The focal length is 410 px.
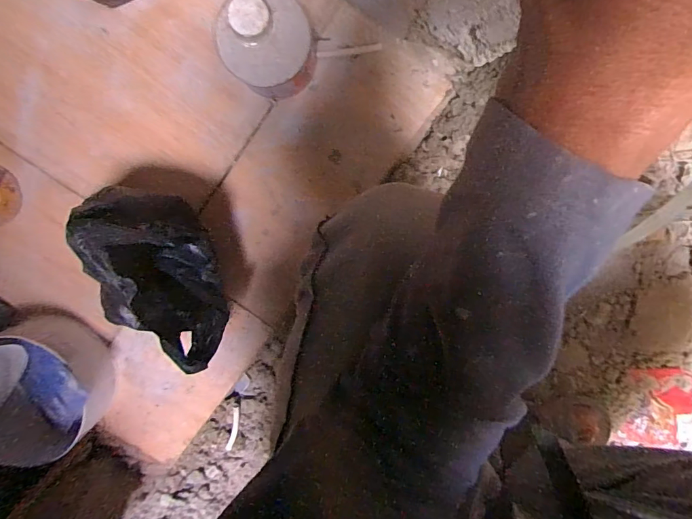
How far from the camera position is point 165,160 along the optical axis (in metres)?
0.537

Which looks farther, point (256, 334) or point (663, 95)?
point (256, 334)

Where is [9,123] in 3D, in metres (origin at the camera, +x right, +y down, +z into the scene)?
(-0.445, -0.180, 0.518)

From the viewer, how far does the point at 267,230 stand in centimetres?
54.4

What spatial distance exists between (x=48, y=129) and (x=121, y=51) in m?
0.142

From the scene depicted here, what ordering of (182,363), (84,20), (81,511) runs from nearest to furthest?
(182,363) → (84,20) → (81,511)

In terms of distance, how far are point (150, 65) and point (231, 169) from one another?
0.160 metres

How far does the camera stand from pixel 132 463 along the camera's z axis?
2.061ft

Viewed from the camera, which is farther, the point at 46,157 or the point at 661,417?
the point at 661,417

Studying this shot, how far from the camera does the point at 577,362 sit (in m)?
0.595

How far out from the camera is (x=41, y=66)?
0.499m

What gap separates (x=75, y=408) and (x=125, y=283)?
0.809 feet

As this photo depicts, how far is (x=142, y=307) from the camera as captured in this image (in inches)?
16.61

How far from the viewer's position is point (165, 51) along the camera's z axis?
0.488 metres

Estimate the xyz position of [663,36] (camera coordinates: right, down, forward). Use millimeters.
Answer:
(66, -47, 84)

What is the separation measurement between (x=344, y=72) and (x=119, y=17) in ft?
0.953

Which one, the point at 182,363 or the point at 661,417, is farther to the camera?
the point at 661,417

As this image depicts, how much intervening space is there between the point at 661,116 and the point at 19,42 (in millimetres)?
680

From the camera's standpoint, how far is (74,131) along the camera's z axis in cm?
52.3

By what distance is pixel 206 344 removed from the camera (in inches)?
17.27

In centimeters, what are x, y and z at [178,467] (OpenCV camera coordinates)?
(-26.8, 32.8, 67.5)

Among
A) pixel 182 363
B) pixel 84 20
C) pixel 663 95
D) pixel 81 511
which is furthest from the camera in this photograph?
pixel 81 511

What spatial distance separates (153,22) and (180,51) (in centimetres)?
5.1
